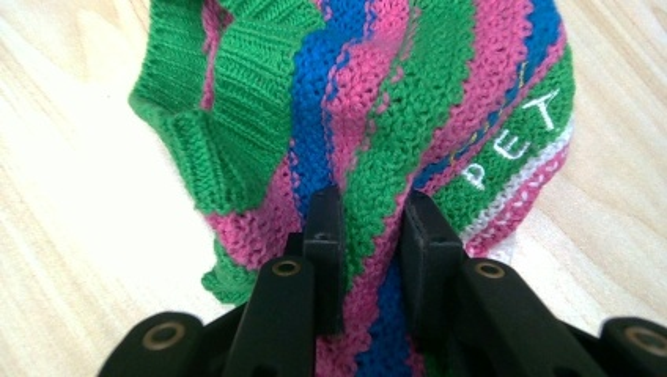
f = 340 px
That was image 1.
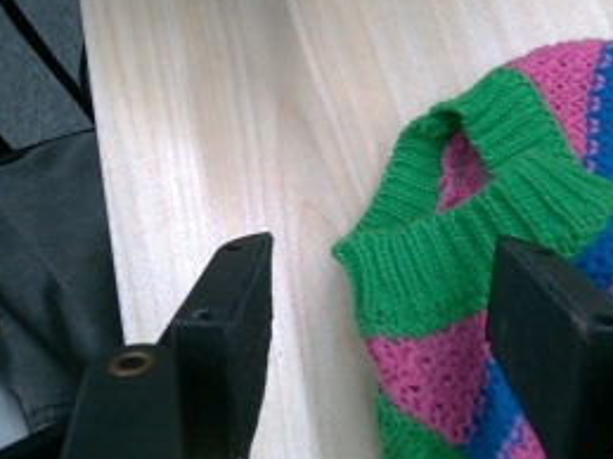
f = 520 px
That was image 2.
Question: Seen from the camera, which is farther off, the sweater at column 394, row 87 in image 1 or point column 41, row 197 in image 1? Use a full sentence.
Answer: Between point column 41, row 197 in image 1 and the sweater at column 394, row 87 in image 1, the one that lies farther from the camera is point column 41, row 197 in image 1.

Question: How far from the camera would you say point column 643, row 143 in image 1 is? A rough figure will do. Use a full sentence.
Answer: As far as I can tell, point column 643, row 143 in image 1 is 5in from the camera.

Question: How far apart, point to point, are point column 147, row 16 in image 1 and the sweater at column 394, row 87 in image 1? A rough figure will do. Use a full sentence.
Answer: The Euclidean distance from point column 147, row 16 in image 1 to the sweater at column 394, row 87 in image 1 measures 4in.

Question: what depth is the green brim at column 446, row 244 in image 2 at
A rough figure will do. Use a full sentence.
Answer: The green brim at column 446, row 244 in image 2 has a depth from the camera of 5in.

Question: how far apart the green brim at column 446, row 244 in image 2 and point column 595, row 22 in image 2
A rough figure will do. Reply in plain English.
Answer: Straight-line distance, the green brim at column 446, row 244 in image 2 to point column 595, row 22 in image 2: 5in.

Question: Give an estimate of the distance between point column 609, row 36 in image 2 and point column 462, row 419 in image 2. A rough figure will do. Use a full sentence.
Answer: The straight-line distance between point column 609, row 36 in image 2 and point column 462, row 419 in image 2 is 6in.

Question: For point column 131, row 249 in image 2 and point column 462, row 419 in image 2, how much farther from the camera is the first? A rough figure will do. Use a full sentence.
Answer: Along the viewing axis, point column 131, row 249 in image 2 lies beyond point column 462, row 419 in image 2 by 3in.

